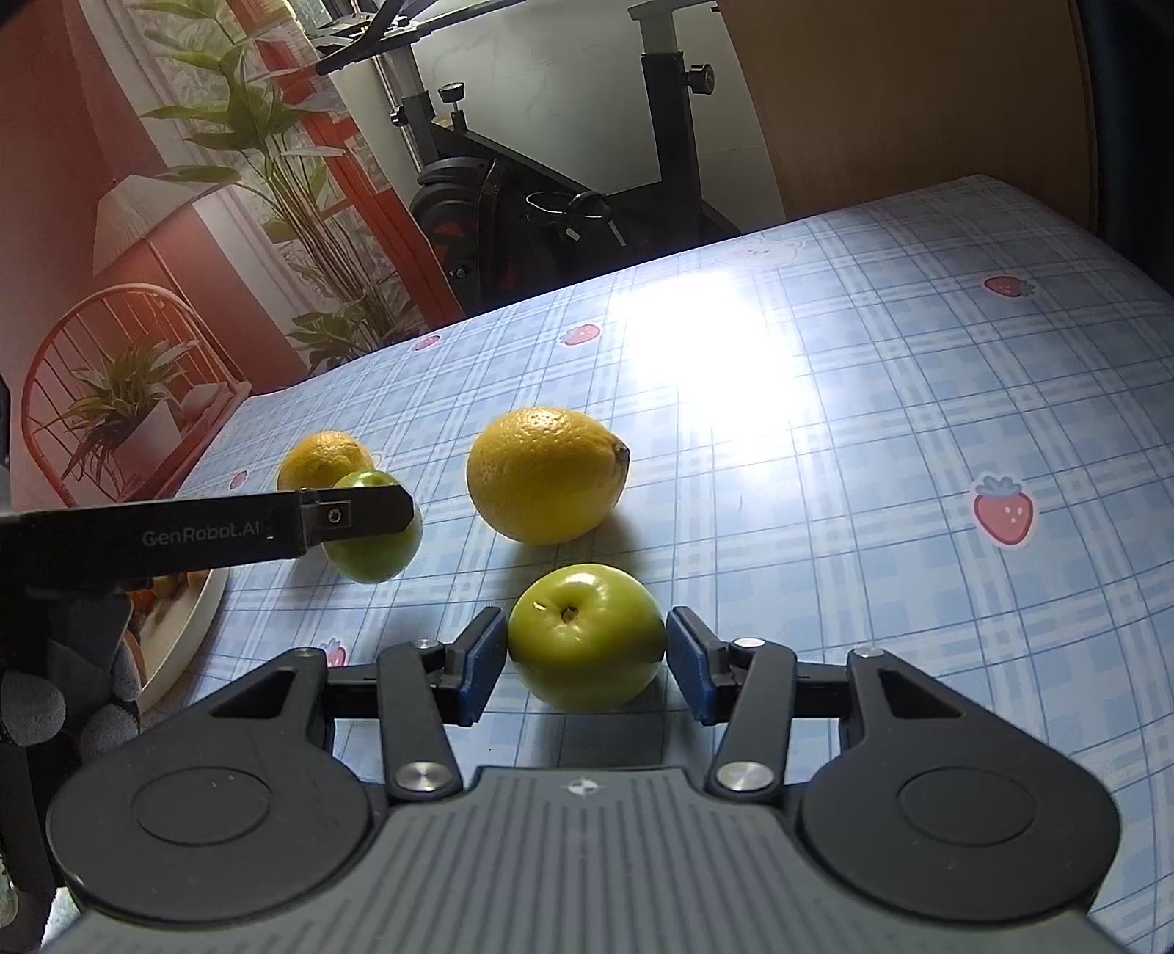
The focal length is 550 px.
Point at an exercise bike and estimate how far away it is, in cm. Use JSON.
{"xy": [511, 230], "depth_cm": 101.7}
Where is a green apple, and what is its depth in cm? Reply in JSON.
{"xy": [585, 630], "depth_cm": 11.9}
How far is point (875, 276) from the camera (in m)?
0.257
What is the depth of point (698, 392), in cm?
24.9
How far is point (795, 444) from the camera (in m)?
0.202
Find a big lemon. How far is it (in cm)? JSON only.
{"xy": [544, 472], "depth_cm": 18.6}
